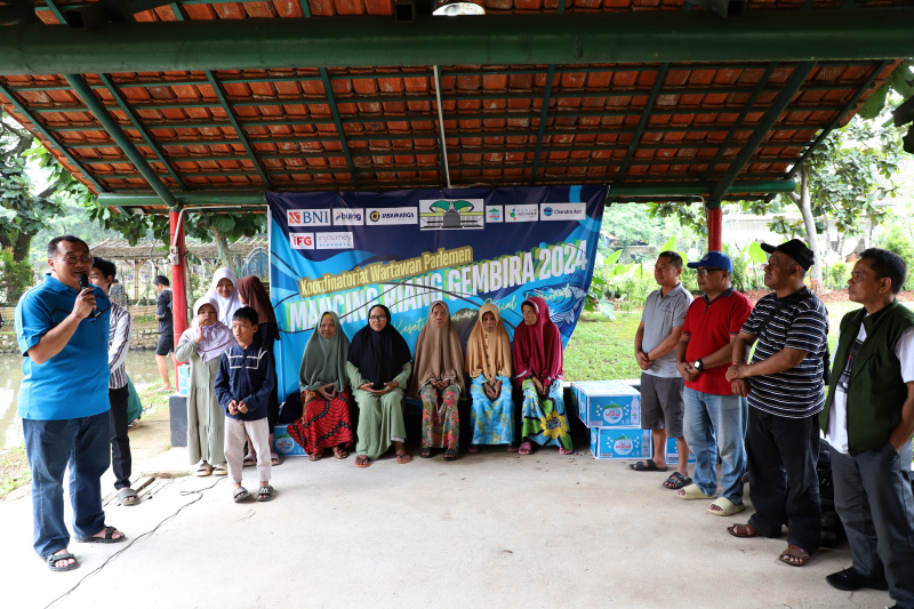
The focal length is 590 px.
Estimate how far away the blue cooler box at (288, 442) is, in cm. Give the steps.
Edges: (277, 453), (307, 453)
Real size ≈ 28.5 cm
Apparent size = 307 - 277 = 30 px
Depth = focal length × real size / apparent size = 590 × 28.5 / 30 = 560.5 cm
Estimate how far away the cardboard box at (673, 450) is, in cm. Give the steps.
Edges: (665, 457), (695, 458)
Real size ≈ 26.0 cm
Apparent size = √((695 - 665)² + (458 - 457)²) = 30 px
Depth = focal length × real size / apparent size = 590 × 26.0 / 30 = 511.3 cm
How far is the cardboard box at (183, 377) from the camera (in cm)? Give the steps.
Edges: (183, 363), (182, 395)
Real size ≈ 29.5 cm
Apparent size = √((183 - 182)² + (395 - 363)²) = 32 px
Depth = focal length × real size / apparent size = 590 × 29.5 / 32 = 543.9 cm
